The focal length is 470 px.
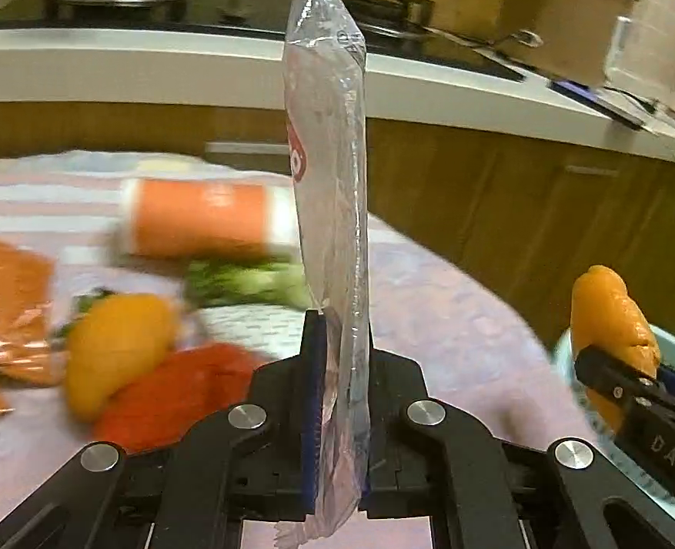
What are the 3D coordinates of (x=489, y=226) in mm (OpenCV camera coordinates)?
(220, -65, 660)

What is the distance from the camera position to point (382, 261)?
366mm

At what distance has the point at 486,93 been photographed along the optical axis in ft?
1.615

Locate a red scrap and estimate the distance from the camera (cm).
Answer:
[178, 401], 19.0 cm

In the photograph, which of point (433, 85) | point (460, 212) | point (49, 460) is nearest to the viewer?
point (49, 460)

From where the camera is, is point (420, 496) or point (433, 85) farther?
point (433, 85)

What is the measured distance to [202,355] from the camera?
0.690 feet

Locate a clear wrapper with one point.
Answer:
(332,189)

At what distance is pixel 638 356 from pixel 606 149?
55.3cm

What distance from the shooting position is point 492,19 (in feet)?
3.160

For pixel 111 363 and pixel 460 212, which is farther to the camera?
pixel 460 212

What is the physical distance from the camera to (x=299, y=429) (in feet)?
0.274

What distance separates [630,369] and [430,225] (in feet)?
1.478

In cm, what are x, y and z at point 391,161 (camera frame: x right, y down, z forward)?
(6.2, -12.9, 52.9)

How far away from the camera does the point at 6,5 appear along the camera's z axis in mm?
451

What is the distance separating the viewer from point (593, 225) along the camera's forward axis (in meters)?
0.757

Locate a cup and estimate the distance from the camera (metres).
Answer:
(205, 220), 0.286 metres

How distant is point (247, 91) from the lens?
1.340 ft

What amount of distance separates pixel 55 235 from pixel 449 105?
0.412 m

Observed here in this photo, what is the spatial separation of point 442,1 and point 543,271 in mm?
625
